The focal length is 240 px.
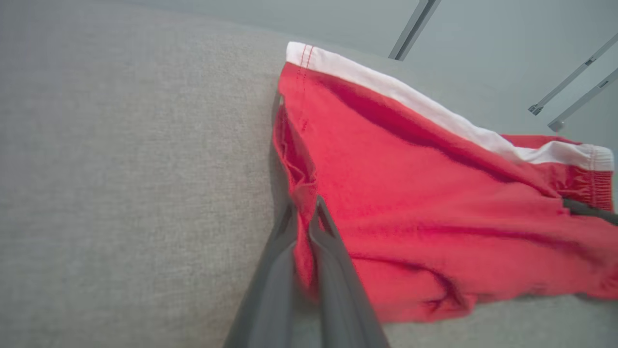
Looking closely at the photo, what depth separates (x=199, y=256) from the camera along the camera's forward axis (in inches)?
3.78

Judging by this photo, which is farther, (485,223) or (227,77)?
(227,77)

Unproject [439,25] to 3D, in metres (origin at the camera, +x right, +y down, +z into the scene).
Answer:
(0.376, -0.411, 0.663)

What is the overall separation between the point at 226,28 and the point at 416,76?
23.1cm

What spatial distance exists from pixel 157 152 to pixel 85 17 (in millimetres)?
160

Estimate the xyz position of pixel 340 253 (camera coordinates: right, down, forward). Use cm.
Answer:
(1.0, 2.5, 7.3)

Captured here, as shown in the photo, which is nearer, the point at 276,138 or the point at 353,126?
the point at 276,138

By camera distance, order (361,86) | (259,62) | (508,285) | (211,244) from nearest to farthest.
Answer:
(211,244), (508,285), (361,86), (259,62)

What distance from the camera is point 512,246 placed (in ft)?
0.465

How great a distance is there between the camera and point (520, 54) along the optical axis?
82.2 cm

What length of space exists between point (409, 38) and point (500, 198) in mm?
668

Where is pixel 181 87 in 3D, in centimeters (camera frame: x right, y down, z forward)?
(-8.1, -5.3, 15.4)

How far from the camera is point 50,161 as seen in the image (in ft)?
0.327

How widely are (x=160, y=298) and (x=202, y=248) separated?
0.071 ft

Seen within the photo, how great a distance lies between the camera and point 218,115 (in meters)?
0.147

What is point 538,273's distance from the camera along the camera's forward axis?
0.138 metres

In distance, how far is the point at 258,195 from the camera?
12.1 cm

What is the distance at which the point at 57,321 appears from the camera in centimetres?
7.1

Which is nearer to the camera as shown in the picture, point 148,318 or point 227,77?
point 148,318

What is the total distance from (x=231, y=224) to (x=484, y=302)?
13.9cm

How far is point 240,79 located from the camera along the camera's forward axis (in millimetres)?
179

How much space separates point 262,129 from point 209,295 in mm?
95

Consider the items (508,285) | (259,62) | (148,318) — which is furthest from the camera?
(259,62)
